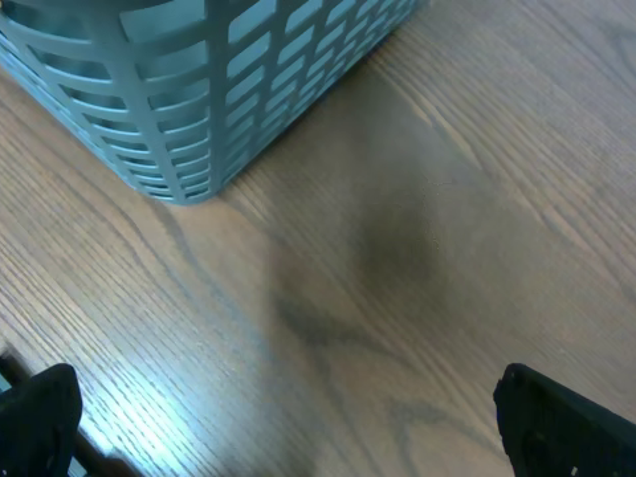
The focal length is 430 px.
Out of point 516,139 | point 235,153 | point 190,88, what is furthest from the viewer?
point 516,139

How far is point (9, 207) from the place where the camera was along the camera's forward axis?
32.0 cm

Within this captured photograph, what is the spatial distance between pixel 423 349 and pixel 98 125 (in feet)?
0.921

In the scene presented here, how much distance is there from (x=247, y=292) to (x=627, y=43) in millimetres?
485

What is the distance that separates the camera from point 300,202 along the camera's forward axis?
36.5cm

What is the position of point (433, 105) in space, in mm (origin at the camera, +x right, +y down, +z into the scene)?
(109, -126, 417)

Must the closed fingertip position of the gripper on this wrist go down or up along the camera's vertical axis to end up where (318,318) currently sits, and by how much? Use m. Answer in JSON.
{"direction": "down", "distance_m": 0.029}

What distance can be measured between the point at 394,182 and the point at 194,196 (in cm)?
17.5

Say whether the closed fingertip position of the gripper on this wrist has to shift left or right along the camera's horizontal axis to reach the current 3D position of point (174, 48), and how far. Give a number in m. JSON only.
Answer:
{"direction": "left", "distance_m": 0.040}

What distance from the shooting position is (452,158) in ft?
1.327

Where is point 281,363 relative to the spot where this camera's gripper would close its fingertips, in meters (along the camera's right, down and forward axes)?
(-0.020, 0.061, 0.231)

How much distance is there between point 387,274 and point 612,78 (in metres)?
0.332

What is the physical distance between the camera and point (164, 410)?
0.302 m

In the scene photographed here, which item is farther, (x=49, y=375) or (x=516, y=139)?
(x=516, y=139)

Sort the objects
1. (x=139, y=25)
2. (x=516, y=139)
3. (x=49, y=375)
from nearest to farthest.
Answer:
(x=49, y=375)
(x=139, y=25)
(x=516, y=139)

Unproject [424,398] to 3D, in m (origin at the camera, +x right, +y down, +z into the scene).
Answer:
(0.082, 0.124, 0.339)

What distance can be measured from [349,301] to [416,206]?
106mm

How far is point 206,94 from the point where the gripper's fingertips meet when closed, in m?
0.129

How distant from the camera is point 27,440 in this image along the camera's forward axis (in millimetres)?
77

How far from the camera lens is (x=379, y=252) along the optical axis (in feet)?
1.199

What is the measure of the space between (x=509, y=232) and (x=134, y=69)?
0.345 m

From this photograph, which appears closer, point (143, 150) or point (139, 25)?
point (139, 25)

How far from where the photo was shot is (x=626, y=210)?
0.421m

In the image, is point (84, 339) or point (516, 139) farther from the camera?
point (516, 139)

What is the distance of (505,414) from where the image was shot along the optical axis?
0.095 metres

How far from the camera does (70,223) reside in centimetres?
32.5

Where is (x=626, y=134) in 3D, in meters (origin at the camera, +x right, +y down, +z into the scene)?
(0.305, -0.103, 0.448)
